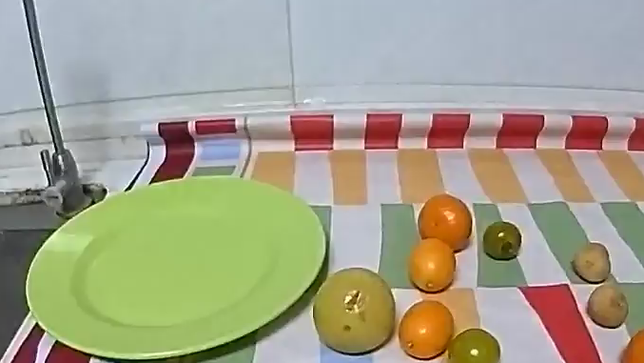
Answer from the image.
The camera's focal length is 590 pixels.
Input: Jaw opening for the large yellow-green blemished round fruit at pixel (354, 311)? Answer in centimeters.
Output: 4.7
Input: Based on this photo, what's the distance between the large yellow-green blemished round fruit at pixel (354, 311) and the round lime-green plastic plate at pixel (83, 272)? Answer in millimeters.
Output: 219
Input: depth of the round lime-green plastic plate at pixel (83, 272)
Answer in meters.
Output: 0.408
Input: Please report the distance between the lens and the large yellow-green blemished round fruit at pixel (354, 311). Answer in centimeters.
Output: 32.2
